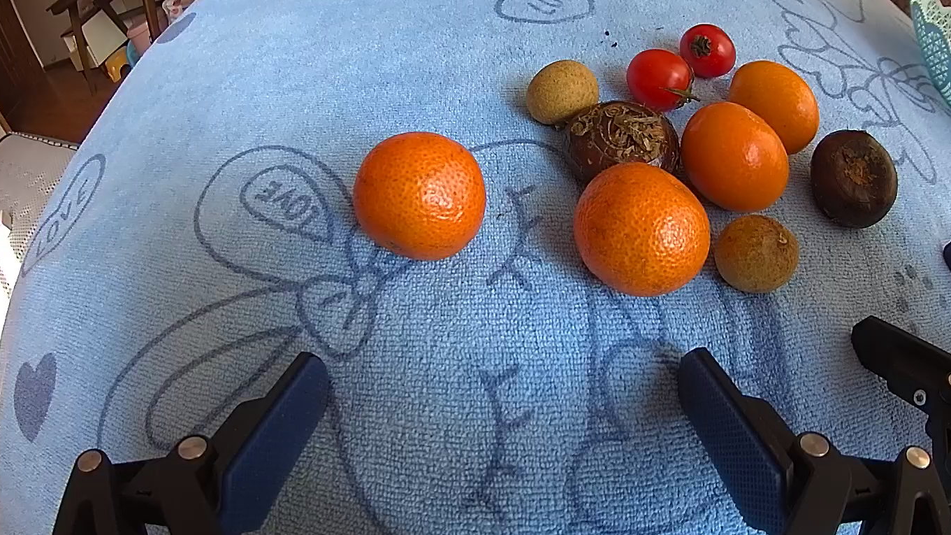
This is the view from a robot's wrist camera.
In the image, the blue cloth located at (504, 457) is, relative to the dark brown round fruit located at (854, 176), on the left.
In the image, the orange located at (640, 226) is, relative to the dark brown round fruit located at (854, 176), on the left.
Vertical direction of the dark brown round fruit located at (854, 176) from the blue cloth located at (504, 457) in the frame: up
